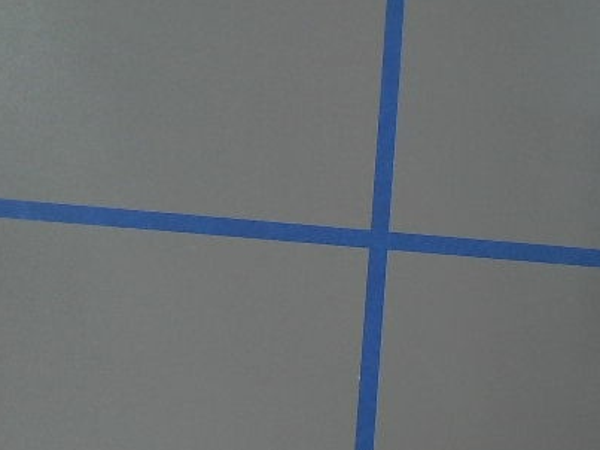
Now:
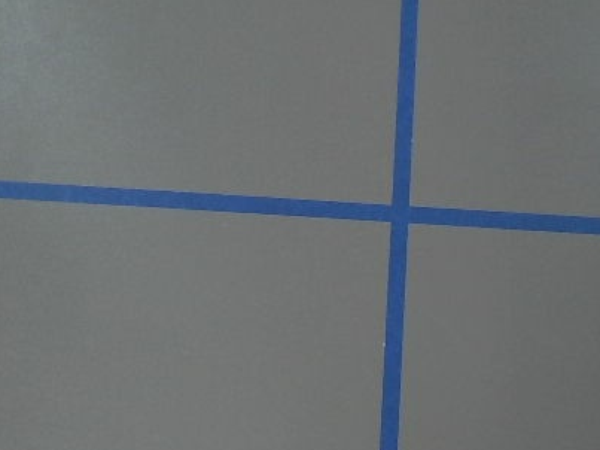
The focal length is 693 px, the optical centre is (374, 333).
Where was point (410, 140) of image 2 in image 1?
[391, 162]
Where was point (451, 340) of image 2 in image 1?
[429, 373]
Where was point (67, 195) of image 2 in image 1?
[25, 212]
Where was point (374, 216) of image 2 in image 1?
[352, 242]
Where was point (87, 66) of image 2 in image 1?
[47, 72]
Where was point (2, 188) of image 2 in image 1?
out of view
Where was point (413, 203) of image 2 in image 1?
[392, 229]
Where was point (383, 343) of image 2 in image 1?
[358, 375]
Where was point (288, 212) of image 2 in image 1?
[261, 235]
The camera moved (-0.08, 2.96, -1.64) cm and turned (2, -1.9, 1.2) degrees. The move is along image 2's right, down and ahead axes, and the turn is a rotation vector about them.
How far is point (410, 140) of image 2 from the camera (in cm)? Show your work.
Match in image 1: (391, 162)
Lens distortion: small
Without the rotation = (391, 162) rotated by (-2, 1.9, -1.2) degrees = (410, 187)
Parallax in y = 187 - 140 = 47 px
Pixels from centre = 187 - 333 = -146 px
Depth = (focal length × move down - pixels from centre × move ahead) / parallax = (693 × 2.96 - (-146) × (-1.64)) / 47 = (2051.28 - 239.44) / 47 = 1811.84 / 47 = 38.5 cm
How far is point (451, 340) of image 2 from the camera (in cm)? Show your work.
Match in image 1: (429, 373)
Lens distortion: small
Without the rotation = (429, 373) rotated by (-2, 1.9, -1.2) degrees = (453, 396)
Parallax in y = 396 - 340 = 56 px
Pixels from centre = 396 - 333 = 63 px
Depth = (focal length × move down - pixels from centre × move ahead) / parallax = (693 × 2.96 - 63 × (-1.64)) / 56 = (2051.28 - (-103.32)) / 56 = 2154.6 / 56 = 38.5 cm
